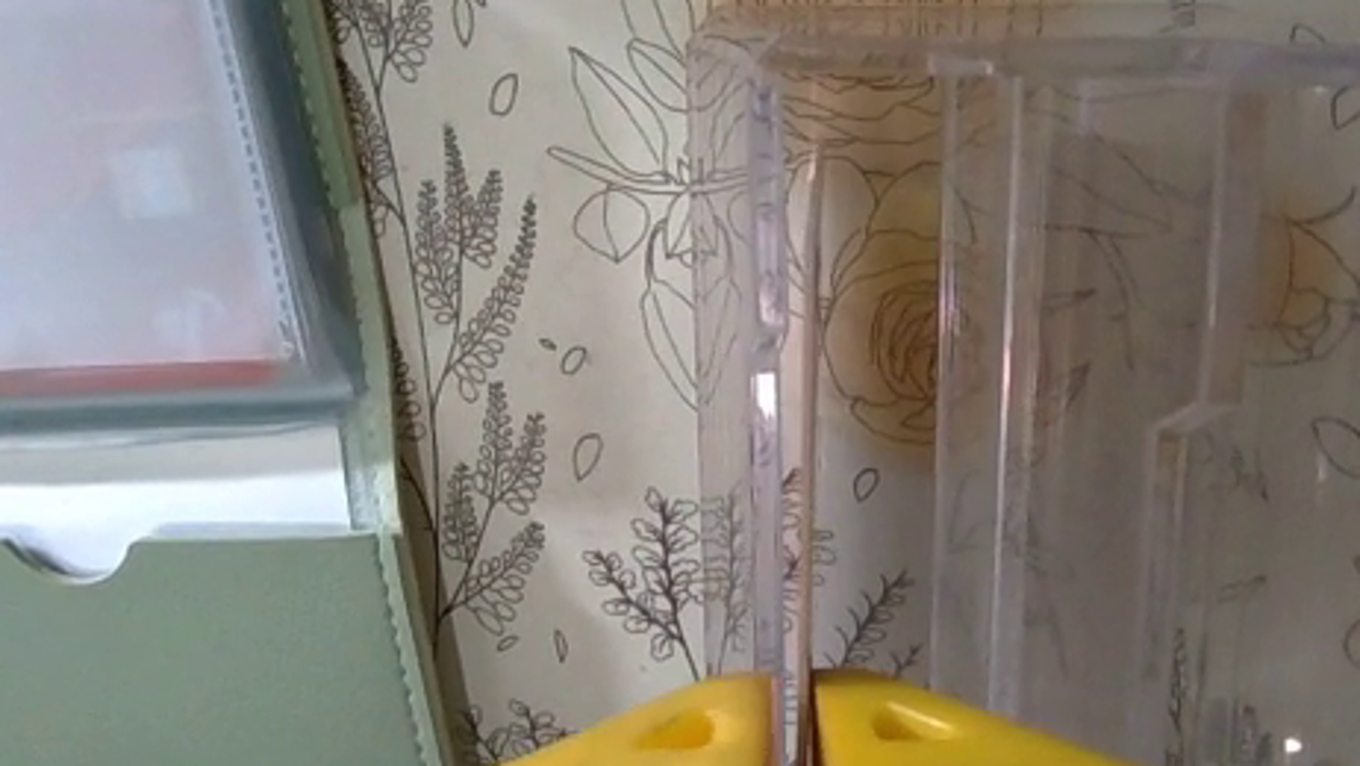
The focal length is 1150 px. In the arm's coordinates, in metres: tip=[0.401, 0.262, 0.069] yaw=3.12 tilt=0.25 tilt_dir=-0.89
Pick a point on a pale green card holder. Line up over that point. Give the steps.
Pale green card holder: at (172, 726)
Going straight down, the gripper lands at: (857, 464)
Offset right in the image ≈ -0.103 m
Offset up in the image ≈ -0.047 m
Image right, in the arm's axes = (cos(yaw), sin(yaw)) = (cos(3.12), sin(3.12)) = (-1.000, 0.022)
Image up, in the arm's axes = (-sin(yaw), cos(yaw)) = (-0.022, -1.000)
Move = offset right * image right + offset up * image up = -0.103 * (-1.000, 0.022) + (-0.047) * (-0.022, -1.000) = (0.104, 0.045) m
New position = tip + move = (0.401, 0.262) + (0.104, 0.045) = (0.505, 0.307) m
Distance to move = sqrt(0.104^2 + 0.045^2) = 0.113 m
Lined up before the move (within 0.02 m)? 0.113 >= 0.02, so no
